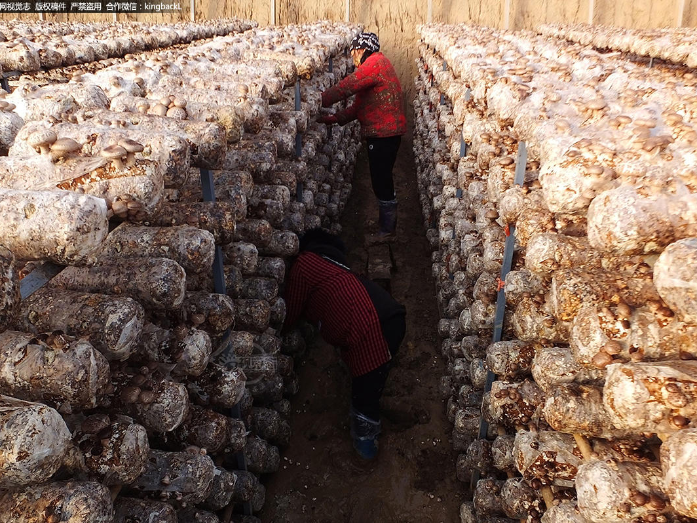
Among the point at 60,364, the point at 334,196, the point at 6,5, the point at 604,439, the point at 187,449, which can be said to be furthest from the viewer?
the point at 6,5

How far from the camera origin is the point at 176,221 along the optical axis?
2636 millimetres

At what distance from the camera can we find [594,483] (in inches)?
64.6

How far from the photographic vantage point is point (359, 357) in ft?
12.4

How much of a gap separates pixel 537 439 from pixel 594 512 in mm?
668

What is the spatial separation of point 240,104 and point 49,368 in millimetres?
2162

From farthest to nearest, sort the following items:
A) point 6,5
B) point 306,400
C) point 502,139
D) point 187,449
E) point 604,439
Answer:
1. point 6,5
2. point 306,400
3. point 502,139
4. point 187,449
5. point 604,439

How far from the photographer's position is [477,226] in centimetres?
389

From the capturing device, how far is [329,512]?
362cm

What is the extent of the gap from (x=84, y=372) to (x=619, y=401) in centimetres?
159

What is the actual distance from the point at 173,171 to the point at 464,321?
7.84ft

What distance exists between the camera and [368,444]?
3953mm

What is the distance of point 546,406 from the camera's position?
2052mm

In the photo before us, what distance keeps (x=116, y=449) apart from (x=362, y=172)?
8.39m

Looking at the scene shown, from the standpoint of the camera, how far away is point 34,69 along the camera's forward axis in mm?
4890

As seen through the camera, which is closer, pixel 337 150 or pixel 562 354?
pixel 562 354

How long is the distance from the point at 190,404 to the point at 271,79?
260 centimetres

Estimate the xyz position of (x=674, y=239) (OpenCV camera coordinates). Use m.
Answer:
(0.95, -0.06, 1.47)

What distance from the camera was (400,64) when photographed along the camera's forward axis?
525 inches

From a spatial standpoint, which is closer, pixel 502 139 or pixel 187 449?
pixel 187 449

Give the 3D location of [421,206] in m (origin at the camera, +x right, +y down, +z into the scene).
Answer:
(1.16, -0.88, 8.00)

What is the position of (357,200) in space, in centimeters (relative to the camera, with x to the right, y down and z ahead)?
(15, -101, 845)
